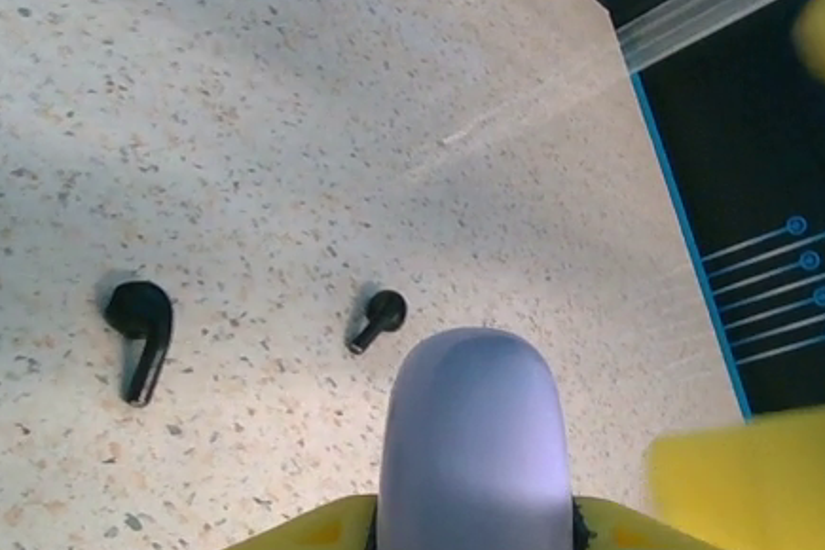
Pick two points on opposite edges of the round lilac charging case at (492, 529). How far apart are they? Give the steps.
True span ≈ 1.9 cm
Edge pixels: (376, 529), (571, 529)
Span in pixels = 571 - 376 = 195 px
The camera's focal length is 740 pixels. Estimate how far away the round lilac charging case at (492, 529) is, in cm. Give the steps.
Depth = focal length · true span / span in pixels = 740 · 1.9 / 195 = 7.2 cm
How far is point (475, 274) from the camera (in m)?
0.358
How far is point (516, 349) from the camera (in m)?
0.082
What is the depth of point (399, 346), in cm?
29.1
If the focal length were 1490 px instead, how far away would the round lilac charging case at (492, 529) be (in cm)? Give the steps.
Depth = focal length · true span / span in pixels = 1490 · 1.9 / 195 = 14.5 cm
